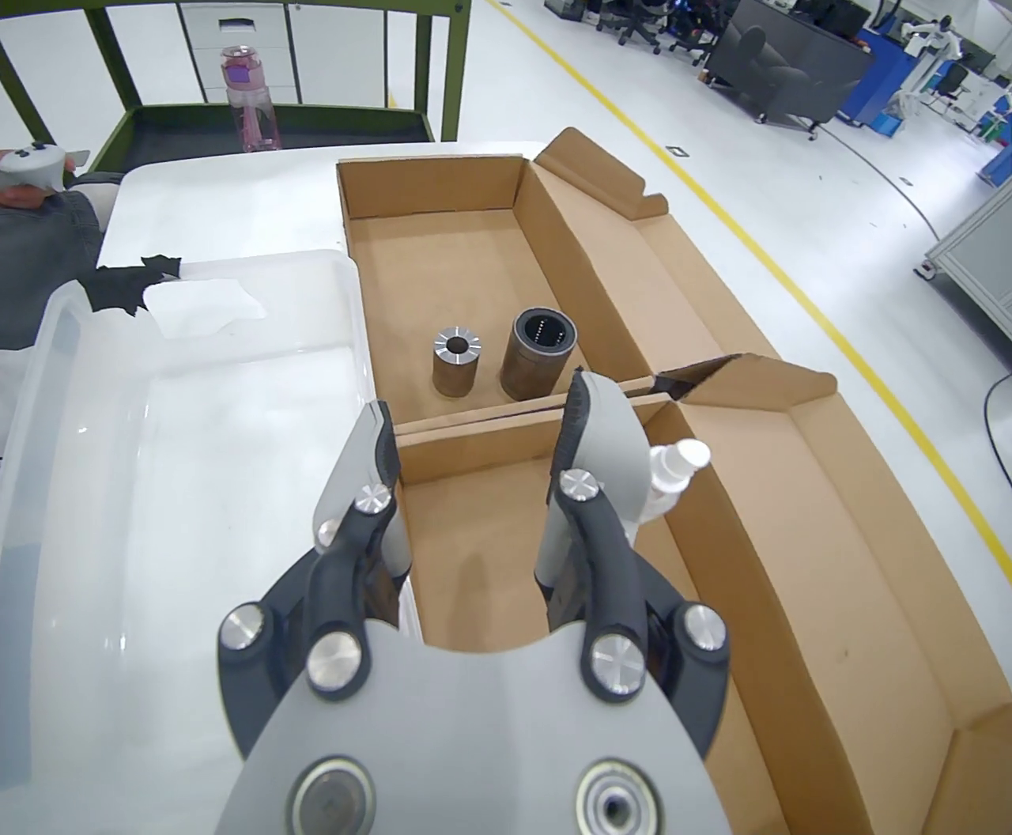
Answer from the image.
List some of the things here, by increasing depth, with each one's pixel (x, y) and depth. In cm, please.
- white plastic bottle: [673, 467]; 19.0 cm
- open cardboard box: [866, 694]; 21.7 cm
- clear plastic bin: [163, 468]; 27.8 cm
- metal cylinder: [456, 349]; 31.6 cm
- metal cylinder: [542, 340]; 32.6 cm
- open cardboard box: [475, 243]; 44.4 cm
- pink water bottle: [249, 99]; 64.0 cm
- green metal cart: [145, 134]; 77.2 cm
- white drawer cabinet: [333, 55]; 144.4 cm

